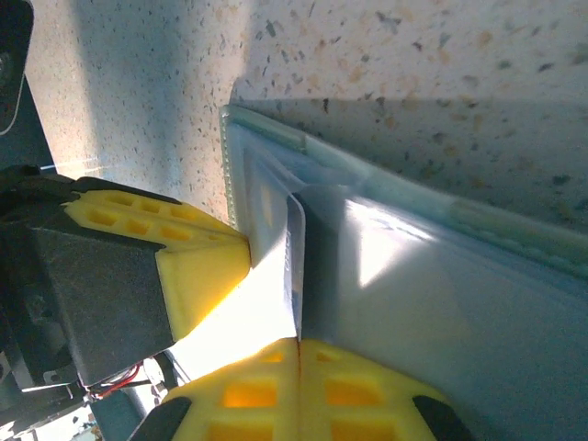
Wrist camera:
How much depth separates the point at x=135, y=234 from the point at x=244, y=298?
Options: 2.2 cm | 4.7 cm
4.7 cm

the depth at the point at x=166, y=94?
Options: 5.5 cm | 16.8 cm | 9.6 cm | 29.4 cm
16.8 cm

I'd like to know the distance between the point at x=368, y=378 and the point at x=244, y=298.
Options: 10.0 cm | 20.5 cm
10.0 cm

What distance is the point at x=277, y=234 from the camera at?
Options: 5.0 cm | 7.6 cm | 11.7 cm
11.7 cm

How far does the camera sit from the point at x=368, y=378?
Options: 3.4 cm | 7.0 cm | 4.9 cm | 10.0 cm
7.0 cm

